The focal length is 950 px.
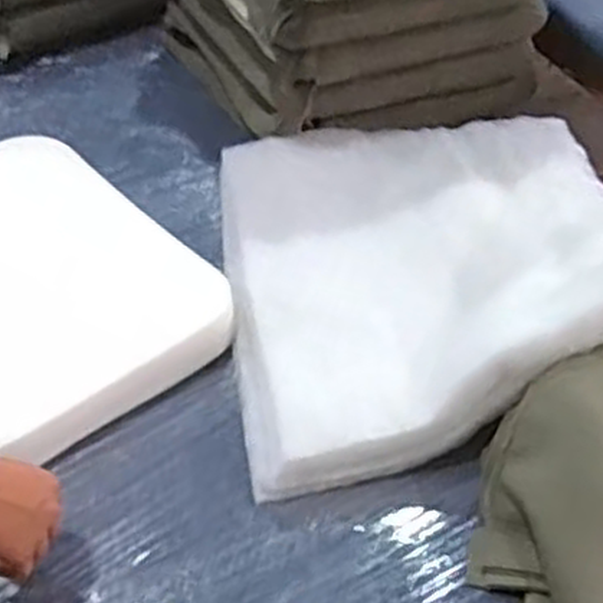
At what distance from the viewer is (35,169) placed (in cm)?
128.0

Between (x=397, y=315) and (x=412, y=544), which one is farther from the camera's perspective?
(x=397, y=315)

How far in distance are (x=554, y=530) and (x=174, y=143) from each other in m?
0.810

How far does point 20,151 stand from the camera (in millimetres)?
1310

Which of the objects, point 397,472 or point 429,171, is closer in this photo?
point 397,472

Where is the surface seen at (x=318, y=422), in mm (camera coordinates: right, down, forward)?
(18, 122, 949)

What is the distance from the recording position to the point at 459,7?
49.40 inches

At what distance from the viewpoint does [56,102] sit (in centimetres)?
148.4

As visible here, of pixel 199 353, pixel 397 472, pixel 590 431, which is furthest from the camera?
pixel 199 353

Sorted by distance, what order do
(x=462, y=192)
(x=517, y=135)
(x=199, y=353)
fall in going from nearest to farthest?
(x=199, y=353)
(x=462, y=192)
(x=517, y=135)

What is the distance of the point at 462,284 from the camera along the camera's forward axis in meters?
1.072

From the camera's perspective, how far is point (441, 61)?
1320 mm

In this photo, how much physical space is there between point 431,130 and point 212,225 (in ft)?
1.128

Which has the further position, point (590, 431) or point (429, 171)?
point (429, 171)

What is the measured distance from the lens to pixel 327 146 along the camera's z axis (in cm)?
130.2

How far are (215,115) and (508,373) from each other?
2.285 feet

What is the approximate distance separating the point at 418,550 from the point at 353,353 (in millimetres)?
224

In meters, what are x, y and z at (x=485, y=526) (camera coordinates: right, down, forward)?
(0.180, 0.220, 0.904)

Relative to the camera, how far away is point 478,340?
99.0 centimetres

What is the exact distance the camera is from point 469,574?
89.6cm

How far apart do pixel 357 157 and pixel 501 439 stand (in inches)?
19.69

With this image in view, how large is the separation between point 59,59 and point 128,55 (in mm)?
107

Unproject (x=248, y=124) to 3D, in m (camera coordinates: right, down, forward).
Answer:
(-0.073, -0.251, 1.375)
